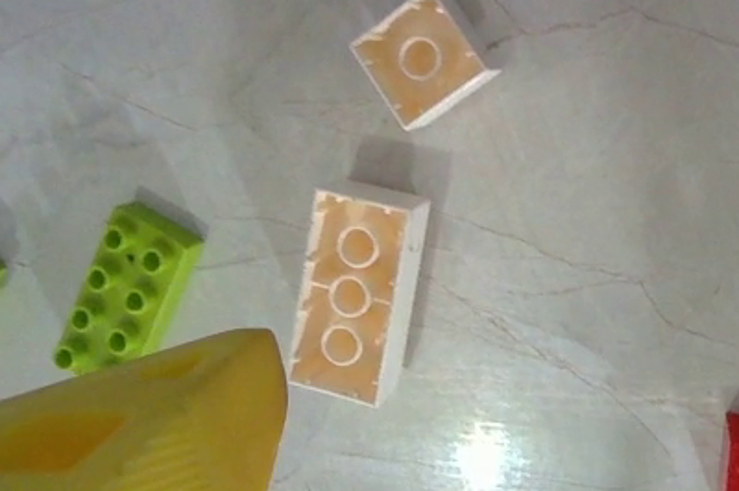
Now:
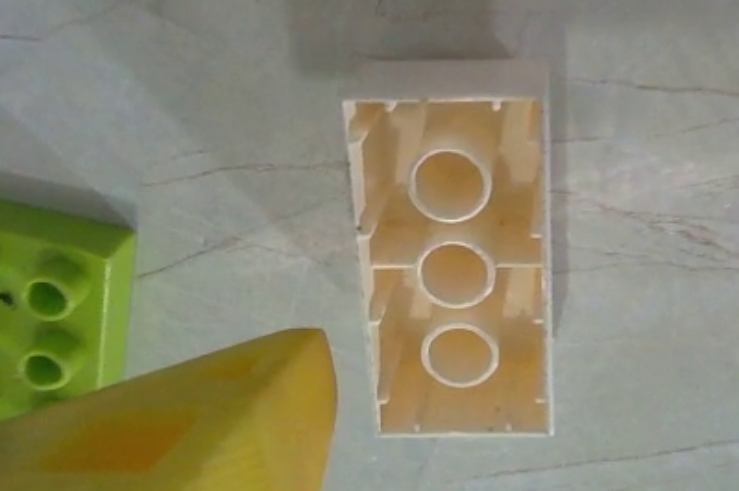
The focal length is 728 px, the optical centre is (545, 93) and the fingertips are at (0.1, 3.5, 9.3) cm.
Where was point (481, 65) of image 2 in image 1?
[395, 193]
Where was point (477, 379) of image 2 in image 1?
[346, 362]
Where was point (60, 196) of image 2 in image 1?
[175, 213]
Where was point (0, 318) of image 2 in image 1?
[124, 268]
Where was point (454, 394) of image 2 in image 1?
[332, 368]
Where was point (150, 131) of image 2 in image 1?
[230, 189]
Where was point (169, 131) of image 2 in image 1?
[238, 191]
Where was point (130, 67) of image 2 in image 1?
[232, 154]
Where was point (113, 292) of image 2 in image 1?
[182, 270]
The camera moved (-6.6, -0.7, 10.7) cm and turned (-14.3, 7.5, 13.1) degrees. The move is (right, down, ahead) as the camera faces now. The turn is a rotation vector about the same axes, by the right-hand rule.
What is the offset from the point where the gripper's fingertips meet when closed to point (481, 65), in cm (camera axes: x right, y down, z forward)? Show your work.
Same point in image 1: (395, 193)
Lens distortion: small
Without the rotation = (395, 193) rotated by (14.3, -7.5, -13.1) degrees = (301, 55)
Shift in x = 301 − 481 = -180 px
Pixels from centre = 301 − 545 = -244 px
Depth = (focal length × move right − pixels from centre × move ahead) / shift = (728 × (-6.6) − (-244) × 10.7) / (-180) = (-4804.8 − (-2610.8)) / (-180) = -2194 / (-180) = 12.2 cm
Right of the camera = (x − centre x) × depth / focal length = (481 − 545) × 12.2 / 728 = -1.1 cm
Down from the camera = (y − centre y) × depth / focal length = (65 − 93) × 12.2 / 728 = -0.5 cm
From the fingertips = (right, down, depth) − fingertips = (-1.1, -0.5, 12.2) − (0.1, 3.5, 9.3) = (-1.2, -4.0, 2.9) cm
Between the fingers? no
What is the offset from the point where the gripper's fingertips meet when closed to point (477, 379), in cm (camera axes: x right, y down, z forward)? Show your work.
Same point in image 1: (346, 362)
Lens distortion: small
Without the rotation = (346, 362) rotated by (14.3, -7.5, -13.1) degrees = (302, 224)
Shift in x = 302 − 477 = -175 px
Pixels from centre = 302 − 545 = -243 px
Depth = (focal length × move right − pixels from centre × move ahead) / shift = (728 × (-6.6) − (-243) × 10.7) / (-175) = (-4804.8 − (-2600.1)) / (-175) = -2204.7 / (-175) = 12.6 cm
Right of the camera = (x − centre x) × depth / focal length = (477 − 545) × 12.6 / 728 = -1.2 cm
Down from the camera = (y − centre y) × depth / focal length = (379 − 93) × 12.6 / 728 = 5.0 cm
From the fingertips = (right, down, depth) − fingertips = (-1.2, 5.0, 12.6) − (0.1, 3.5, 9.3) = (-1.3, 1.5, 3.3) cm
Between the fingers? no
